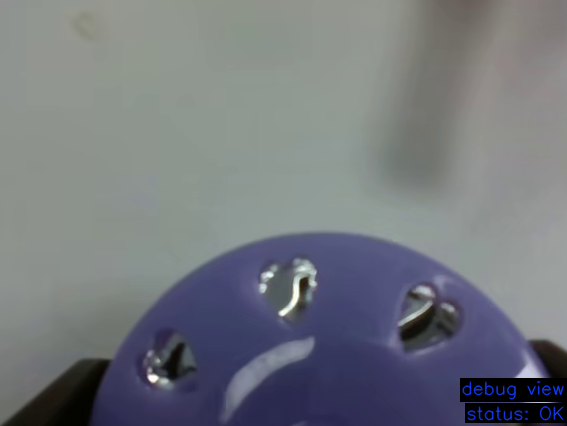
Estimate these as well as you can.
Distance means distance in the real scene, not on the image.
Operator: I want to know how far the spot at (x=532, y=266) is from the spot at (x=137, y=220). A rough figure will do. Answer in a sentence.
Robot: The distance from the spot at (x=532, y=266) to the spot at (x=137, y=220) is 109 mm.
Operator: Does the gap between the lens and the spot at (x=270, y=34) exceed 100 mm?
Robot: yes
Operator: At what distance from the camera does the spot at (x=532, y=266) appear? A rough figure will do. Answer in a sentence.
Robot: The spot at (x=532, y=266) appears at a camera distance of 169 mm.
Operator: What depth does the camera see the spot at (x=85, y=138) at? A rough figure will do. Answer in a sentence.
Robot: The depth of the spot at (x=85, y=138) is 187 mm.
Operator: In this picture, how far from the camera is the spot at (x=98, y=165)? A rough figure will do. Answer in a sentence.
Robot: The spot at (x=98, y=165) appears at a camera distance of 185 mm.
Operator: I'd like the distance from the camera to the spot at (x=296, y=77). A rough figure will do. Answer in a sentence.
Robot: Measured from the camera, the spot at (x=296, y=77) is 186 mm away.
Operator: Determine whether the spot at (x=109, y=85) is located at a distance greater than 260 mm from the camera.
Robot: no
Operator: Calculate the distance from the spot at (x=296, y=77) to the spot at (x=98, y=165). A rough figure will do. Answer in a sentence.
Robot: From the spot at (x=296, y=77) to the spot at (x=98, y=165) it is 63 mm.
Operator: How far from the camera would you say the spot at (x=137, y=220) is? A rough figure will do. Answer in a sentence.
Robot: The spot at (x=137, y=220) sits 181 mm from the camera.
